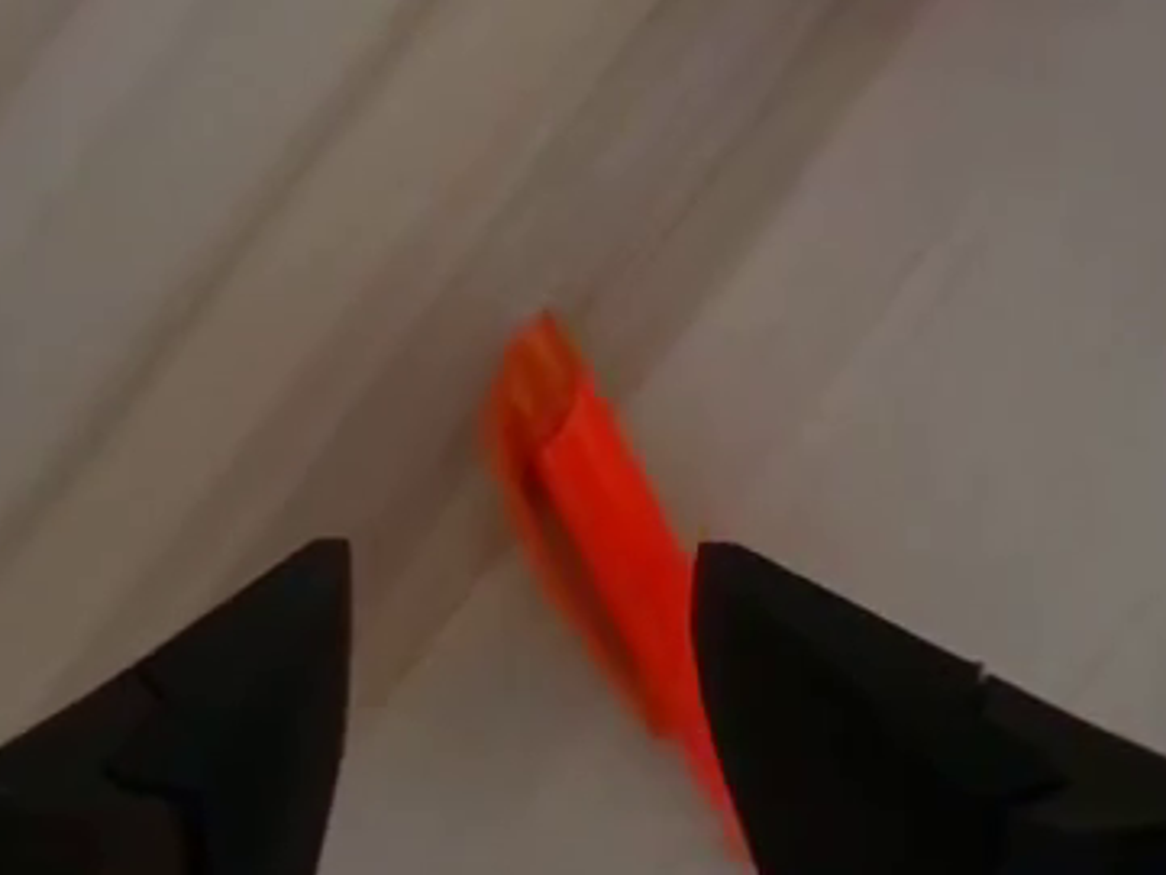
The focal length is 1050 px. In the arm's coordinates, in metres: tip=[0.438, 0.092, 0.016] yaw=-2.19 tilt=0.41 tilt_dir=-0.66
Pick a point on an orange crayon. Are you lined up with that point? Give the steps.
Orange crayon: at (608, 556)
Where the gripper would land: (525, 583)
Error right in the image ≈ 0.010 m
Error up in the image ≈ 0.003 m
Image right, in the arm's axes = (cos(yaw), sin(yaw)) = (cos(-2.19), sin(-2.19)) = (-0.580, -0.814)
Image up, in the arm's axes = (-sin(yaw), cos(yaw)) = (0.814, -0.580)
Move = error right × image right + error up × image up = 0.010 × (-0.580, -0.814) + 0.003 × (0.814, -0.580) = (-0.003, -0.010) m
Target = tip + move = (0.438, 0.092) + (-0.003, -0.010) = (0.435, 0.082) m
Length of the move = √((-0.003)² + (-0.010)²) = 0.010 m
Lined up (within 0.02 m)? 0.010 < 0.02, so yes
